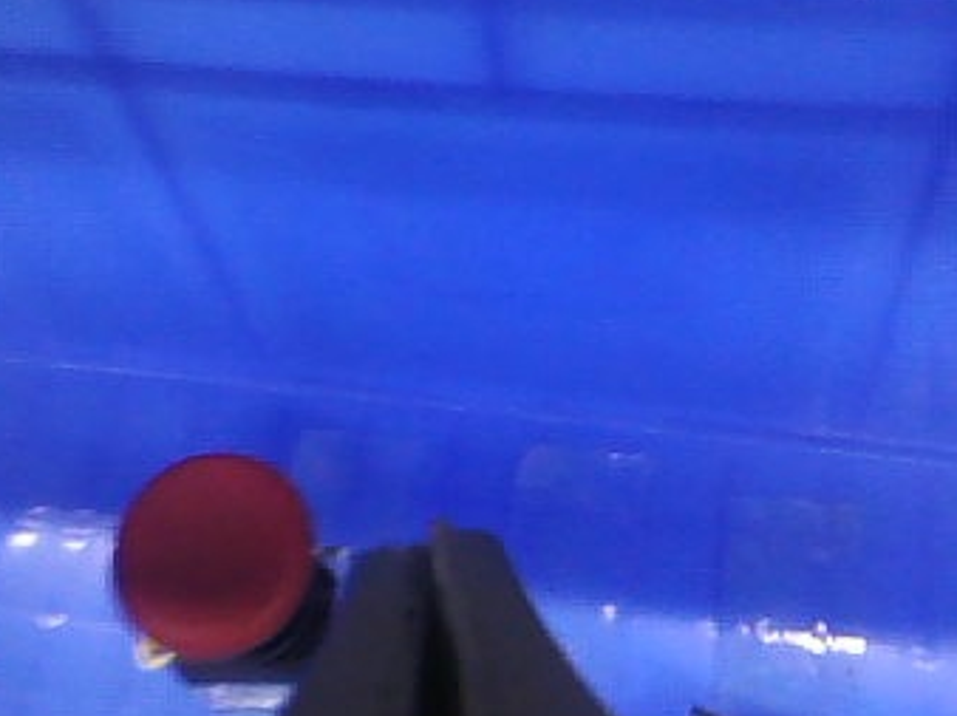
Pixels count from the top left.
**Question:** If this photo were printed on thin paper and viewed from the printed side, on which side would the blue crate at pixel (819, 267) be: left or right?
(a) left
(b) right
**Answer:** (b) right

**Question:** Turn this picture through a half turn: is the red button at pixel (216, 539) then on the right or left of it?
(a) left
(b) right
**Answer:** (b) right

